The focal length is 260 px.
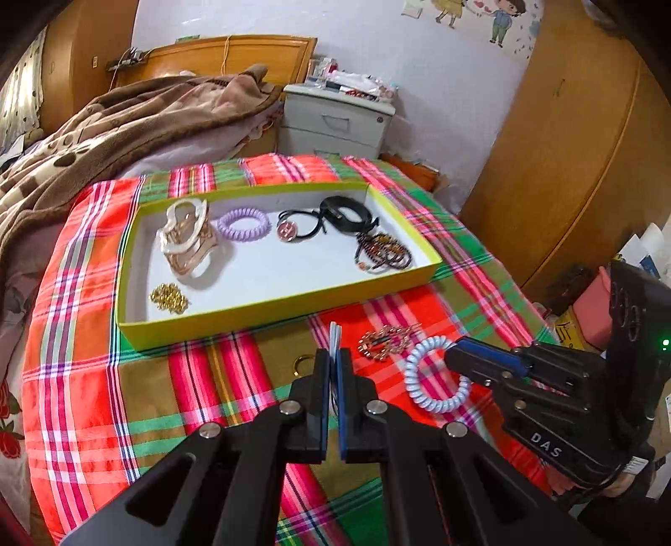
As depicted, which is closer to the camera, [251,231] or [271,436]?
[271,436]

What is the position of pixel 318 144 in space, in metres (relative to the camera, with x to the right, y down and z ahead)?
(-0.049, -0.536, 0.854)

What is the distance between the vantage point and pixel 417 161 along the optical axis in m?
1.105

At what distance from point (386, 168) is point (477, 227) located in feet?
3.053

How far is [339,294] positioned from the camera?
7.65 inches

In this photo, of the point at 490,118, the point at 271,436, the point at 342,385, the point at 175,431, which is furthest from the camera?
the point at 490,118

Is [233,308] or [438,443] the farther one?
[233,308]

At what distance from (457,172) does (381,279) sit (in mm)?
1370

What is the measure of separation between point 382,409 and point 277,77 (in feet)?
4.532

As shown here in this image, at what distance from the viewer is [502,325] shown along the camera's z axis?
9.77 inches

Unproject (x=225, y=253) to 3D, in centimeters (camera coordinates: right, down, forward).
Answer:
(-9.8, -3.3, 22.3)

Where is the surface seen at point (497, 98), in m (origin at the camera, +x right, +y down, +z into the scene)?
(0.863, -0.990, 0.857)

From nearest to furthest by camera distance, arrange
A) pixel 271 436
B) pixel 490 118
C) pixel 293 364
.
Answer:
pixel 271 436, pixel 293 364, pixel 490 118

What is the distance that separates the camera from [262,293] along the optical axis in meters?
0.204

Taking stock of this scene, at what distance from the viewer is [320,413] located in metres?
0.077

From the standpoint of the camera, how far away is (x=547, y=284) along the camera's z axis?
67.8 cm

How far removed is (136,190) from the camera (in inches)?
10.07

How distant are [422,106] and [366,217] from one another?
3.911 ft

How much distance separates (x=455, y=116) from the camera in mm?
1002

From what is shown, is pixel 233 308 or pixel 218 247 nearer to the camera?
pixel 233 308

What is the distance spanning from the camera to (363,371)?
0.596 feet

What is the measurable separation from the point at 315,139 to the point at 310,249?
78.2cm

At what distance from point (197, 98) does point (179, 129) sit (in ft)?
1.637
